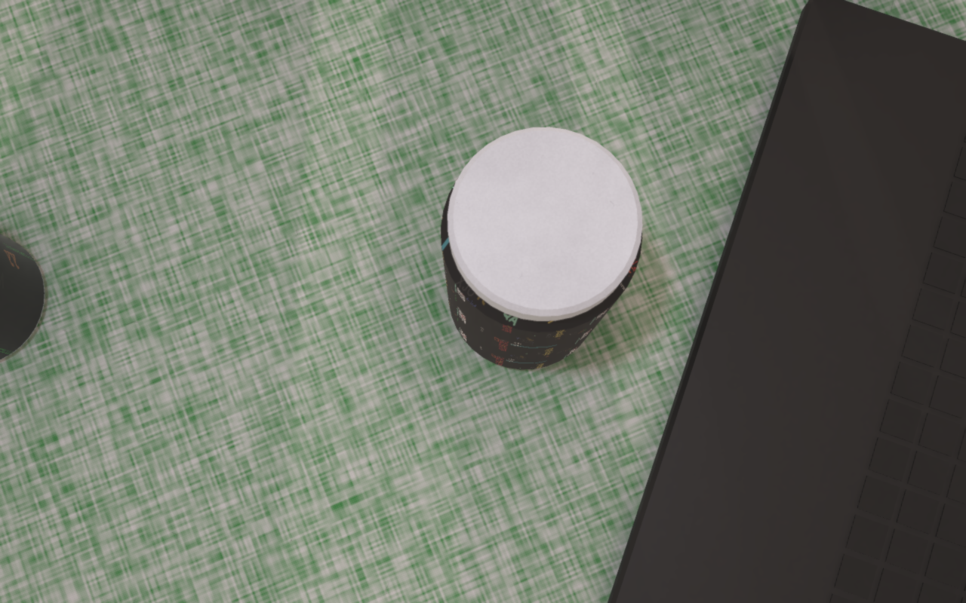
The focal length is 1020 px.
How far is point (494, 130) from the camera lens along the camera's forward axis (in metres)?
0.517

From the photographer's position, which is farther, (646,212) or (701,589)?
(646,212)

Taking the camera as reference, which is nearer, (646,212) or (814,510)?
(814,510)

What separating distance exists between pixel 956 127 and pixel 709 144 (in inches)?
4.78

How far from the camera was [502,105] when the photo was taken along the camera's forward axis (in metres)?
0.519

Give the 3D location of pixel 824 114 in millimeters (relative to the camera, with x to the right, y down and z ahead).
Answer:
(170, -94, 508)

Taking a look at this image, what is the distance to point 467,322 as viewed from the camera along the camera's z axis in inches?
16.67

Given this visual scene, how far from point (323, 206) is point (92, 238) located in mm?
115

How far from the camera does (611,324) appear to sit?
500 millimetres

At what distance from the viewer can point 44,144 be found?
51.3 cm

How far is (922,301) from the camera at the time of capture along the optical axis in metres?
0.491

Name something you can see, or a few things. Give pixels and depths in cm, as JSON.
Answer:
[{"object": "jar", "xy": [538, 245], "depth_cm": 35.0}]

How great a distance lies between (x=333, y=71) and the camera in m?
0.521

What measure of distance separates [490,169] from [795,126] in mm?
219

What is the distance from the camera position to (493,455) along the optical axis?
1.604ft

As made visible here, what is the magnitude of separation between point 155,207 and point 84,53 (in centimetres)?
9.1

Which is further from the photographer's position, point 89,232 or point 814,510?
point 89,232

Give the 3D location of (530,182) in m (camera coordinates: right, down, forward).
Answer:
(0.016, -0.041, 0.354)
